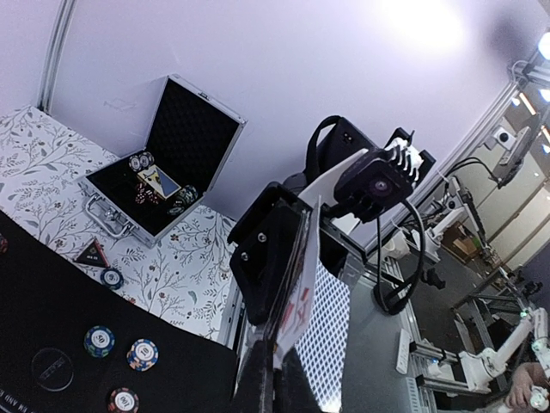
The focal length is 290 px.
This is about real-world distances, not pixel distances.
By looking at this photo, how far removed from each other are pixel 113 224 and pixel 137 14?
0.47 metres

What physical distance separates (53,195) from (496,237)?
5.47 meters

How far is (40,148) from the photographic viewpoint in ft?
1.69

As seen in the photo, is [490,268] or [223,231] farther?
[490,268]

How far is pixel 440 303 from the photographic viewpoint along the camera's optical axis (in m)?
2.80

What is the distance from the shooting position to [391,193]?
0.17 m

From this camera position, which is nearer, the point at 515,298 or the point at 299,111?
the point at 299,111

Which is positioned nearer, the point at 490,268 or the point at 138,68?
the point at 138,68

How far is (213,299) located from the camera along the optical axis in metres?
0.52

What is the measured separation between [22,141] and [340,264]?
71.0 cm

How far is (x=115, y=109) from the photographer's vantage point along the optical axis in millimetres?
654

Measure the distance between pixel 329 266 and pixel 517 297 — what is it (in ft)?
10.98

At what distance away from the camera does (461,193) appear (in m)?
0.62

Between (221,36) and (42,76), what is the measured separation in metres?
0.51

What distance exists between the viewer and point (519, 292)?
2.23 meters

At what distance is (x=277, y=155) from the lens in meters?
0.69

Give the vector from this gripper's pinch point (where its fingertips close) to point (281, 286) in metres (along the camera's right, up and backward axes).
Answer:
(0.005, 0.005, -0.067)

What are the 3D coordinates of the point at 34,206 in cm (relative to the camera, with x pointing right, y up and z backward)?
(-44.1, -0.6, -42.0)

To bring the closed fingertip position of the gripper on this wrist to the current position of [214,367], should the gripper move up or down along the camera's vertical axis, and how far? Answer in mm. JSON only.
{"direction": "down", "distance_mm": 211}

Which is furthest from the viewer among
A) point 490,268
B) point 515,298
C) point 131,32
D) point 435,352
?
point 490,268

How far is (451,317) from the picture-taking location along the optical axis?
270.9 centimetres

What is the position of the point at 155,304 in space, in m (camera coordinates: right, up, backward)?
(-0.196, -0.169, -0.444)

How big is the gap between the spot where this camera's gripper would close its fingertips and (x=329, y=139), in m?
0.21

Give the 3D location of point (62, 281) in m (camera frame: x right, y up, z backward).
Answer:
(-0.329, -0.124, -0.367)

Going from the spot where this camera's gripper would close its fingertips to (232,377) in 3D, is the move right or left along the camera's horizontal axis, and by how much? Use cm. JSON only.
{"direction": "left", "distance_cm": 6.5}

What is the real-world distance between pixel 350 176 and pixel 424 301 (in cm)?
305.6

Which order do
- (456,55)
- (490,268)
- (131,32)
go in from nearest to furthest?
(456,55)
(131,32)
(490,268)
